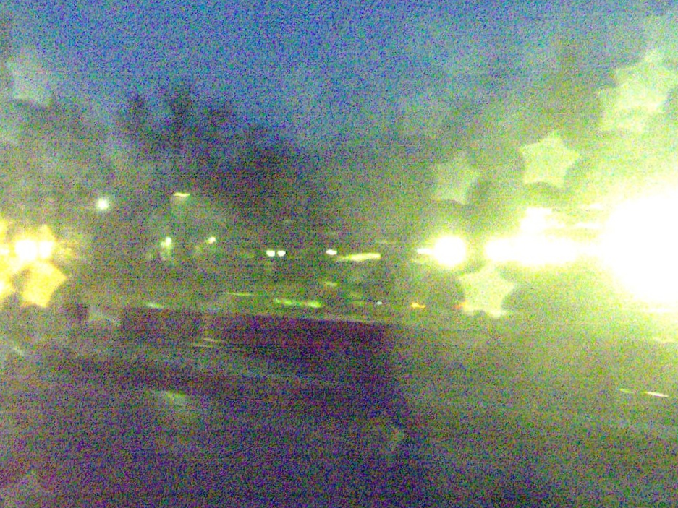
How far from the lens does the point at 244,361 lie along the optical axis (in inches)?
776

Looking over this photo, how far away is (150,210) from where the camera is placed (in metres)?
67.1

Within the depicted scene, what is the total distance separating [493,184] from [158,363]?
98.9 feet

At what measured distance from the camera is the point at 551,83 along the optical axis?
42.5m

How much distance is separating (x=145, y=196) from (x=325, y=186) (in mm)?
18277

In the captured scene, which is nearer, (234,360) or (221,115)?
(234,360)

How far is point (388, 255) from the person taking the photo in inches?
1966

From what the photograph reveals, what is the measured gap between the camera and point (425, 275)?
50411 mm

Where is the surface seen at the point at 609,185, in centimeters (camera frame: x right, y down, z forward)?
(1431, -360, 4070)

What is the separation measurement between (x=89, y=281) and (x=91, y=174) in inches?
410

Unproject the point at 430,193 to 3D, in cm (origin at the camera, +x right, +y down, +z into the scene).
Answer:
(640, -417, 5216)

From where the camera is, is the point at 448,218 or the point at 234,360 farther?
the point at 448,218

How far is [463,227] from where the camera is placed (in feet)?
146

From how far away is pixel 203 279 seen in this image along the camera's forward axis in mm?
47397

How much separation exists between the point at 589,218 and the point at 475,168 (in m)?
8.00

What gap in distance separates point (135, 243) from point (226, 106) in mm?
28286

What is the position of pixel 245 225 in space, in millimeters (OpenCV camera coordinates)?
(-8527, -2521, 65409)

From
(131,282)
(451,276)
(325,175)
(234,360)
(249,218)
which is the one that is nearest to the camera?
(234,360)

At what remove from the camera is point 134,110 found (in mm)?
72197

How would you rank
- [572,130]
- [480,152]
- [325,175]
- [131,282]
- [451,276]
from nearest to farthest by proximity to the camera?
[572,130]
[480,152]
[131,282]
[451,276]
[325,175]

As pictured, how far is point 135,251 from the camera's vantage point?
165 feet

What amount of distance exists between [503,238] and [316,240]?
1613 cm

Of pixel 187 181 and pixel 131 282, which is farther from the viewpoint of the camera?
pixel 187 181
